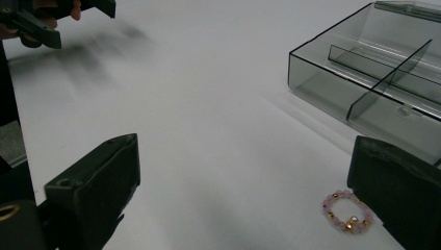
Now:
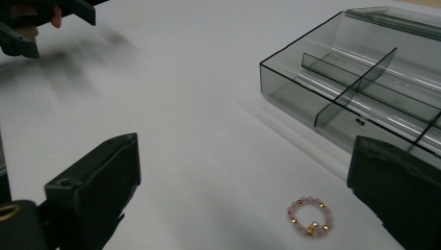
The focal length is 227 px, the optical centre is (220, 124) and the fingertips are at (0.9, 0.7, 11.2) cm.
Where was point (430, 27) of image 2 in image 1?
out of view
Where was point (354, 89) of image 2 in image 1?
[386, 81]
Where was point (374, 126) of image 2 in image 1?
[422, 116]
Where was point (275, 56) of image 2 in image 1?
[304, 47]
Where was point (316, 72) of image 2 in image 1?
[344, 65]
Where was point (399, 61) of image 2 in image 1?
[432, 56]
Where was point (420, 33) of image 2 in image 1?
out of view
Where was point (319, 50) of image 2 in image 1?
[345, 43]
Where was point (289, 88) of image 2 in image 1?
[320, 78]
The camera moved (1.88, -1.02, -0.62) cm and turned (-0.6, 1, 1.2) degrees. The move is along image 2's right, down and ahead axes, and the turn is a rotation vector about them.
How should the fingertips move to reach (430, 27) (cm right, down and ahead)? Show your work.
In image 1: out of view, so can't triangulate
Depth: about 18.9 cm
Right of the camera = (x - centre x) * depth / focal length = (430 - 220) * 18.9 / 227 = 17.5 cm
Down from the camera = (y - centre y) * depth / focal length = (27 - 124) * 18.9 / 227 = -8.1 cm
Offset = (right, down, depth) - fingertips = (17.5, -8.1, 18.9) - (0.9, 0.7, 11.2) = (16.6, -8.8, 7.7) cm
Is that point where the fingertips would close? no
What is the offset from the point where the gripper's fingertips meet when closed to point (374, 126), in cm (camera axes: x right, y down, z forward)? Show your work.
In image 1: (422, 116)
Lens distortion: small
With the camera's turn undone = (422, 116) rotated by (0.6, -1, -1.2) degrees = (415, 110)
Parallax in x = 415 - 374 = 41 px
Pixels from centre = 415 - 220 = 195 px
Depth = (focal length * move right - pixels from centre * move ahead) / parallax = (227 * 1.88 - 195 * (-0.62)) / 41 = (426.76 - (-120.9)) / 41 = 547.66 / 41 = 13.4 cm
Right of the camera = (x - centre x) * depth / focal length = (374 - 220) * 13.4 / 227 = 9.1 cm
Down from the camera = (y - centre y) * depth / focal length = (126 - 124) * 13.4 / 227 = 0.1 cm
Offset = (right, down, depth) - fingertips = (9.1, 0.1, 13.4) - (0.9, 0.7, 11.2) = (8.2, -0.6, 2.2) cm
Is that point where the fingertips would close? no
